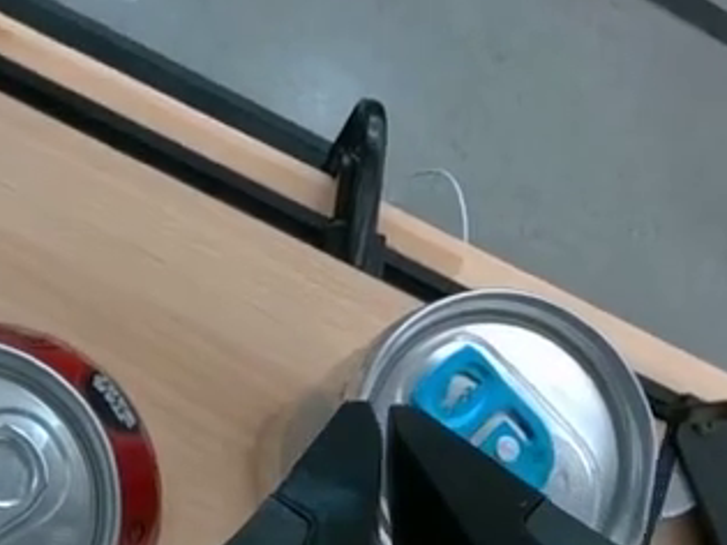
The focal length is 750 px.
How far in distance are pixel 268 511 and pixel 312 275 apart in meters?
0.190

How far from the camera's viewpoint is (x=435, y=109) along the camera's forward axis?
1.279 metres

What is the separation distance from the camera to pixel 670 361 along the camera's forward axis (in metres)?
0.323

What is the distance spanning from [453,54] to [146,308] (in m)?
1.164

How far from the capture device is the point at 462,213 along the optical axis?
4.061ft

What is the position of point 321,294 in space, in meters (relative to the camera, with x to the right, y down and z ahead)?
(-0.015, 0.008, 0.258)

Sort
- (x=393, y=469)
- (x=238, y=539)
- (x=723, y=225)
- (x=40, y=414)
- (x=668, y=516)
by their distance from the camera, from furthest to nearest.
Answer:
(x=723, y=225), (x=668, y=516), (x=40, y=414), (x=393, y=469), (x=238, y=539)

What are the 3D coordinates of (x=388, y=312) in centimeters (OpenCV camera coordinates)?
(0.8, 1.4, 26.2)

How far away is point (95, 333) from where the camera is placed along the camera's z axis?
23.6 centimetres

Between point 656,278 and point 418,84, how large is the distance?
1.702ft

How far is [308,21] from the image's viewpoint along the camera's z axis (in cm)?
126.5

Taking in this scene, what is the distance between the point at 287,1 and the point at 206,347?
113.0 centimetres

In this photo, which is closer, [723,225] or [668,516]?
[668,516]

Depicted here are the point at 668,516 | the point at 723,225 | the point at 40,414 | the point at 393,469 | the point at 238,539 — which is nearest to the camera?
the point at 238,539

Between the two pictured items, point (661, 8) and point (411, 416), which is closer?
point (411, 416)

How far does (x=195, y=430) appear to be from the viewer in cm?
23.5

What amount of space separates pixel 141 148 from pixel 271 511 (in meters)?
0.223

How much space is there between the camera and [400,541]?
3.62 inches

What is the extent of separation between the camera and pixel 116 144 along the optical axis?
0.263 m

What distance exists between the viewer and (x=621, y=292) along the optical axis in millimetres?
1271

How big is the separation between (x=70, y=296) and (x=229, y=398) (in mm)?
61

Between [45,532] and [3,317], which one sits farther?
[3,317]

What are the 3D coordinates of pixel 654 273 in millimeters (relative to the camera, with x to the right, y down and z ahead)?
(491, 4, 1296)
